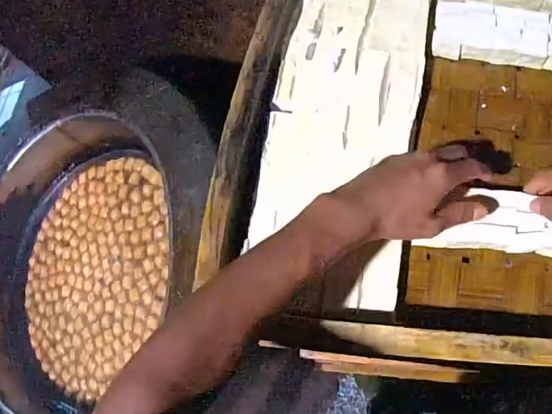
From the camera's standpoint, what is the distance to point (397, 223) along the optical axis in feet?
1.189

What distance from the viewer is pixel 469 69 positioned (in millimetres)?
501

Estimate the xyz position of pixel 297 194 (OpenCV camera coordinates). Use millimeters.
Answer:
(22, -13, 492)

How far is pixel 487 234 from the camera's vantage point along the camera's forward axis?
1.348ft

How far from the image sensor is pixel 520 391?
43.22 inches

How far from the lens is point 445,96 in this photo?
0.497m

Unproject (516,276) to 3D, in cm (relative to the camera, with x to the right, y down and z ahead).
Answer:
(23.8, 6.5, 40.6)

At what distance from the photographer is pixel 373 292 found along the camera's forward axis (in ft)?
1.415

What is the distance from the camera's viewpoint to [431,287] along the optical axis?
430mm

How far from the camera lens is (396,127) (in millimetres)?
481

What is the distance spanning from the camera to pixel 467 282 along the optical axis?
1.373ft
